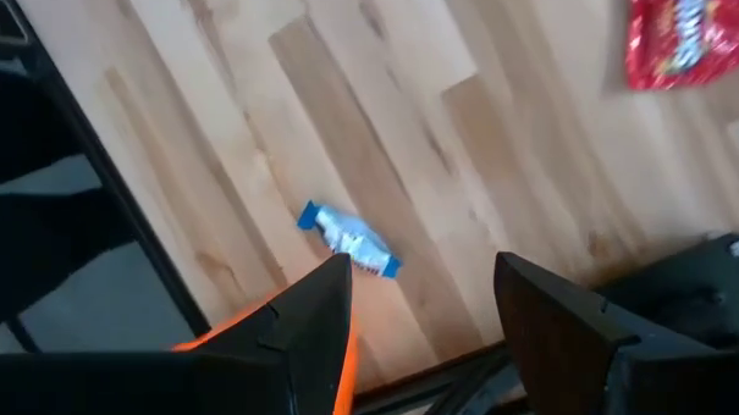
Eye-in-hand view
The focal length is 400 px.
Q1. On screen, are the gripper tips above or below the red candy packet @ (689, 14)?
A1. Below

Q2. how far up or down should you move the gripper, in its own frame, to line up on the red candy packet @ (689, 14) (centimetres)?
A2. Up: 8.0 cm

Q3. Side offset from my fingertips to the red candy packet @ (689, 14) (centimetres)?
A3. Right: 17.9 cm

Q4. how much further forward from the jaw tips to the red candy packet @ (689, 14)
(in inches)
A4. 7.1 in

